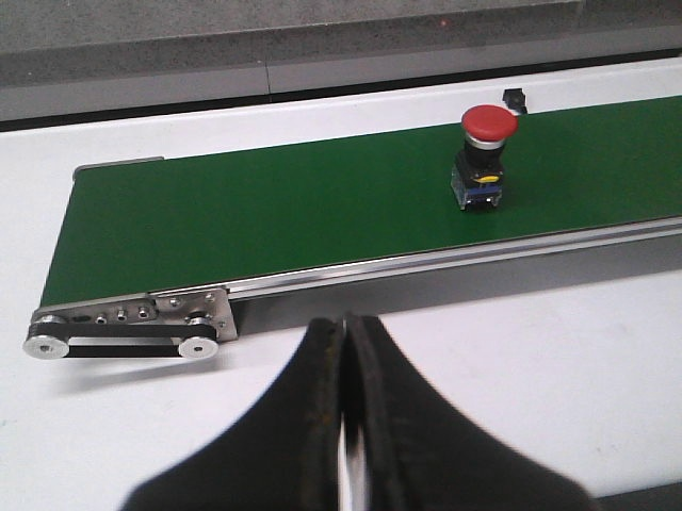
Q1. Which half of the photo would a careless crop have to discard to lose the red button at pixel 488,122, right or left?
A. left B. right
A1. B

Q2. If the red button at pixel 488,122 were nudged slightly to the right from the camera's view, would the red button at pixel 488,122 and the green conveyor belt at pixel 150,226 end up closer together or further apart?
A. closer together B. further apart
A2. B

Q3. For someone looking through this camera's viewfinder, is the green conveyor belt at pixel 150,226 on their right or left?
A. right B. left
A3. B

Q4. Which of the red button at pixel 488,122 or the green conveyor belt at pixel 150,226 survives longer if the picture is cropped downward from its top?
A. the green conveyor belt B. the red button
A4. A

